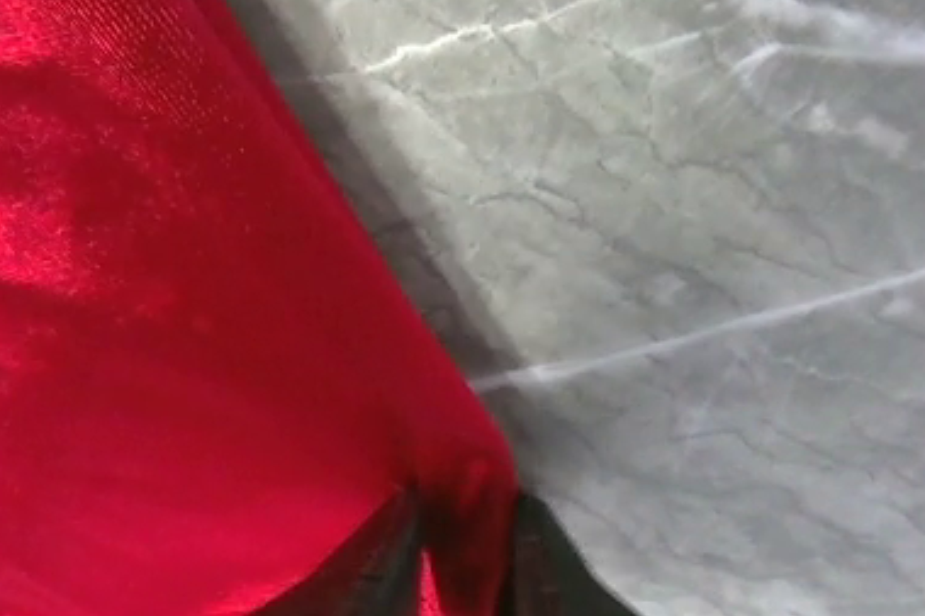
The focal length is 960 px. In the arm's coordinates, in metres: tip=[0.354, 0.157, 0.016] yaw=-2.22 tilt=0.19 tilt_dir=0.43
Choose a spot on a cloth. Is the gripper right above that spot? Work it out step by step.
Cloth: at (66, 356)
Spot straight below the gripper: (464, 519)
Error right in the picture ≈ -0.056 m
Error up in the picture ≈ 0.028 m
Picture right, in the arm's axes = (cos(yaw), sin(yaw)) = (cos(-2.22), sin(-2.22)) = (-0.605, -0.797)
Picture up, in the arm's axes = (-sin(yaw), cos(yaw)) = (0.797, -0.605)
Move = error right × picture right + error up × picture up = -0.056 × (-0.605, -0.797) + 0.028 × (0.797, -0.605) = (0.056, 0.028) m
Goal = tip + move = (0.354, 0.157) + (0.056, 0.028) = (0.410, 0.185) m
Distance to move = √(0.056² + 0.028²) = 0.063 m
Lined up (within 0.02 m)? 0.063 ≥ 0.02, so no
